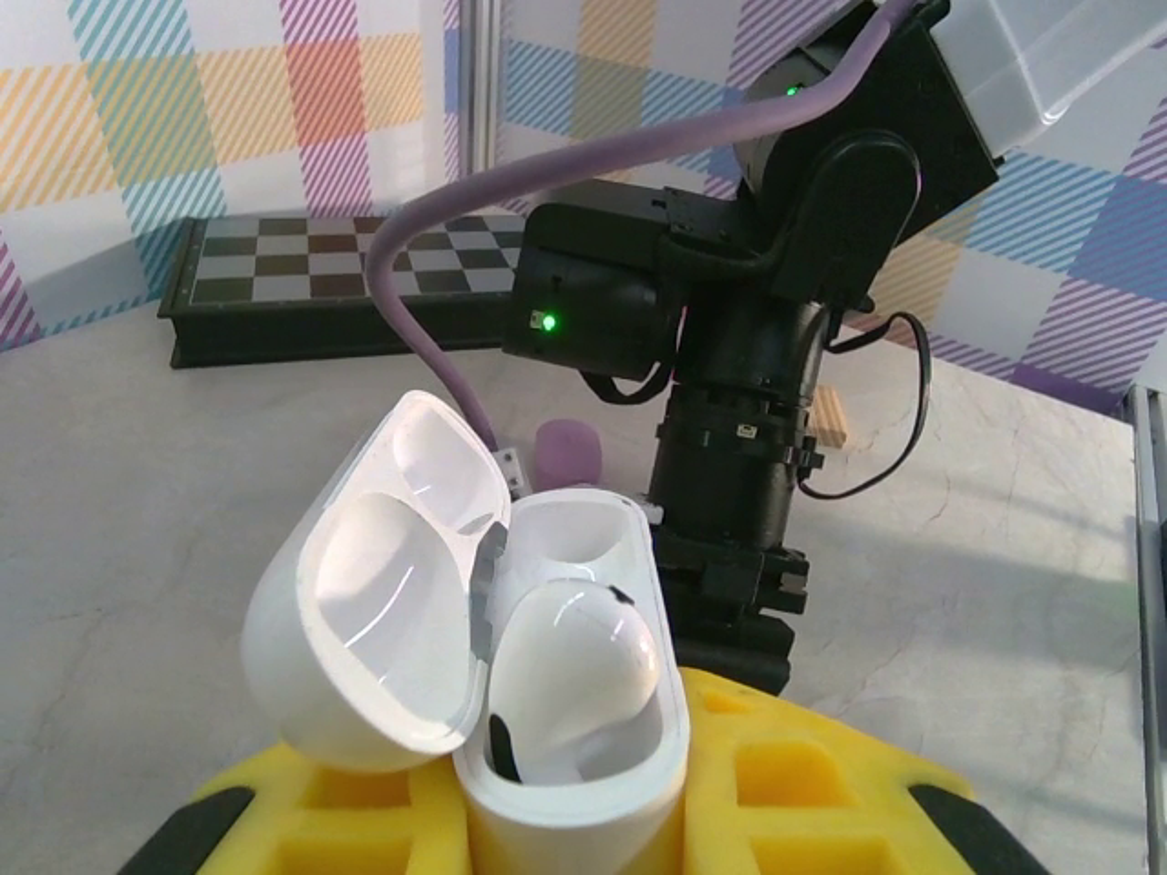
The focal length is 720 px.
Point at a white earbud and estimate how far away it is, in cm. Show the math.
Pixel: (577, 660)
Edges: (491, 681), (657, 681)
Size in pixels = 657 - 491 = 166 px
True size ≈ 1.4 cm
Depth = focal length × true size / size in pixels = 720 × 1.4 / 166 = 6.1 cm
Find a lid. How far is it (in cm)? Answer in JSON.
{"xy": [403, 538], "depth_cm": 7.1}
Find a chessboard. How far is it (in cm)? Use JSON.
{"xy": [265, 290], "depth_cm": 51.9}
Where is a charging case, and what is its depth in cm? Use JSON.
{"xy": [387, 597], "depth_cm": 6.4}
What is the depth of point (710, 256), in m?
0.25
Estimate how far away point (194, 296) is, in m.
0.50
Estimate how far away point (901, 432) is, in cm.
53.2
